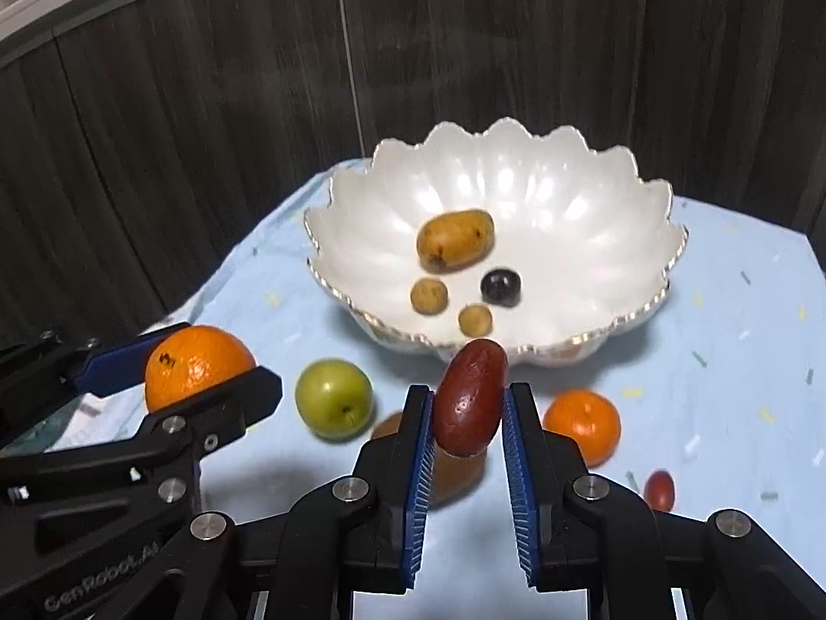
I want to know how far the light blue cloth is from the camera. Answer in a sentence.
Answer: The depth is 280 mm.
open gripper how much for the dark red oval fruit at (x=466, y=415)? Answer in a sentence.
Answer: I'd estimate 17 mm.
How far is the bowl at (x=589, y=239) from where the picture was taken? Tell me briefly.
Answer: 400 mm.
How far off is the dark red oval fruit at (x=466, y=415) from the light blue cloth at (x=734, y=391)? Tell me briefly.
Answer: Around 254 mm, point to point.
